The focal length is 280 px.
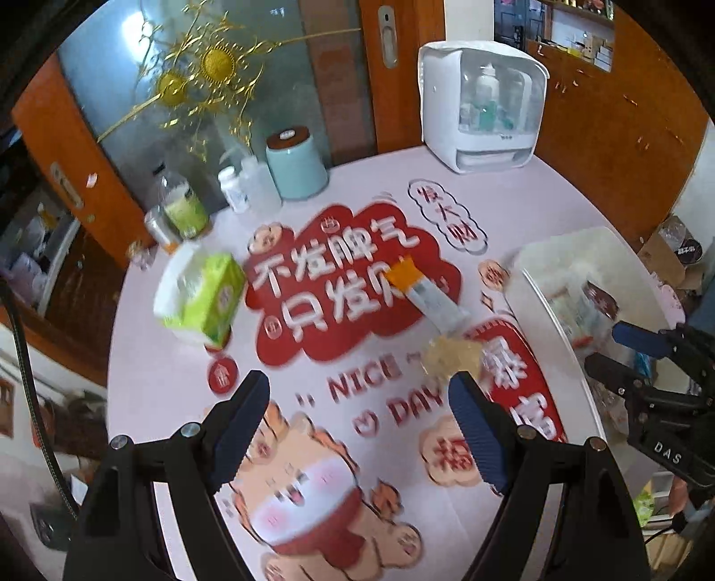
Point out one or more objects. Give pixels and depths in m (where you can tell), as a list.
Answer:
- white bin [536, 286]
- white cabinet [483, 107]: 0.413 m
- teal canister [297, 166]: 0.475 m
- green tissue pack [201, 300]: 0.355 m
- tabletop [179, 380]: 0.368 m

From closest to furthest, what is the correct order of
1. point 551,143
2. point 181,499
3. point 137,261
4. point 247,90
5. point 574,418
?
point 181,499
point 574,418
point 247,90
point 137,261
point 551,143

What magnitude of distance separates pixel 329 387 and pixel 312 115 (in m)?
0.576

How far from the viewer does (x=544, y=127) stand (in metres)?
1.378

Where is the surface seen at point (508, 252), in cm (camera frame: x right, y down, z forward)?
(26.1, -8.6, 41.4)

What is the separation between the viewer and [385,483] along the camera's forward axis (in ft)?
0.890

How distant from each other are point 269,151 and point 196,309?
32.5 cm

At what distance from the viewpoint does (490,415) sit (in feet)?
0.267

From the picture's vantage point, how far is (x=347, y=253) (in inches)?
17.81

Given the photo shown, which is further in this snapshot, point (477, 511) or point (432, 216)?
point (432, 216)

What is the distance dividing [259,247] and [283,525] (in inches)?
18.00

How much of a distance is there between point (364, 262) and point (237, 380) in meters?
0.267

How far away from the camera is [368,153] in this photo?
641mm

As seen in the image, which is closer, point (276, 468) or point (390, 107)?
point (276, 468)

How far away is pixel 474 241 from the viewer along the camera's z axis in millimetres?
434

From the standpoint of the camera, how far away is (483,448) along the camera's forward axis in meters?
0.076

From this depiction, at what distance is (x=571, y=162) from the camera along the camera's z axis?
1330 mm

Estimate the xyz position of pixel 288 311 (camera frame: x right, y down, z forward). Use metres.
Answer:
(-0.101, 0.013, 0.408)
